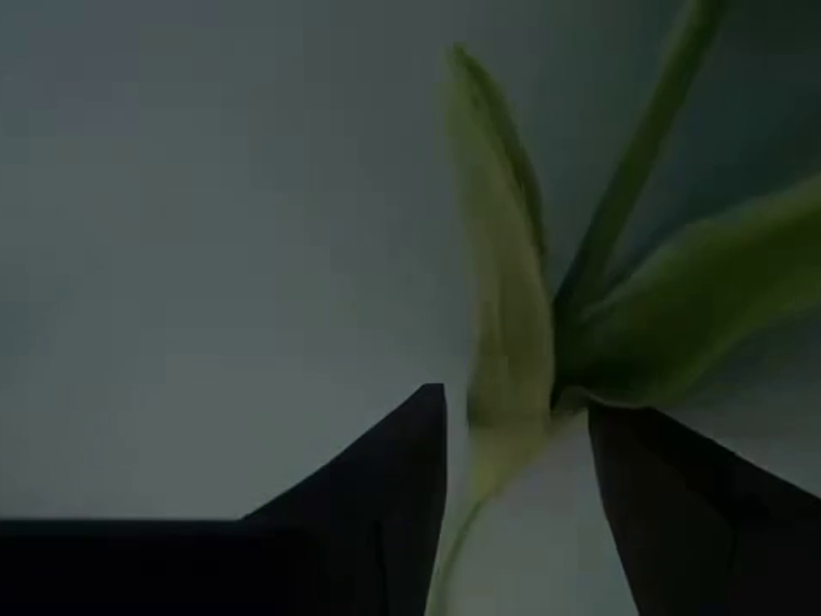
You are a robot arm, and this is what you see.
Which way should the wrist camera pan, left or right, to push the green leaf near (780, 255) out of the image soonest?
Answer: left
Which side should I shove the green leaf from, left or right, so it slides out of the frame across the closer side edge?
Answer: left
